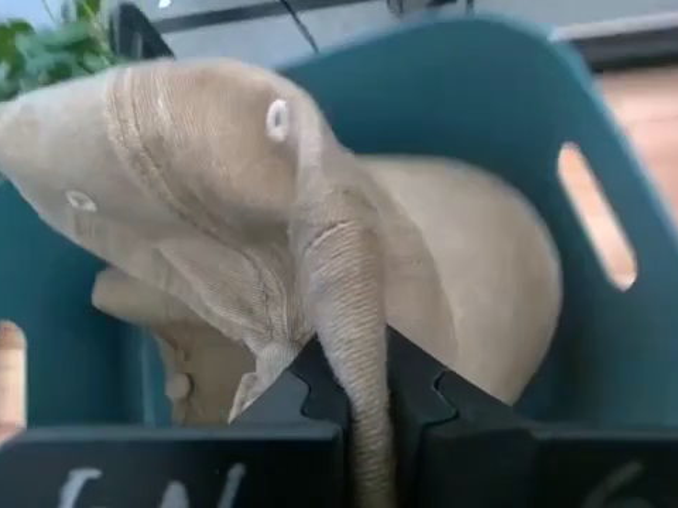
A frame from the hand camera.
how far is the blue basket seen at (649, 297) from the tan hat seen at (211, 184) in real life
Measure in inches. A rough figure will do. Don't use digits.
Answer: Six inches
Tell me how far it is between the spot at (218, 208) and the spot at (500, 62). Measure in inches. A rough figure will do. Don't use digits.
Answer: Six inches
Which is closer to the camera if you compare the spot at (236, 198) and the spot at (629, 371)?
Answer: The spot at (236, 198)
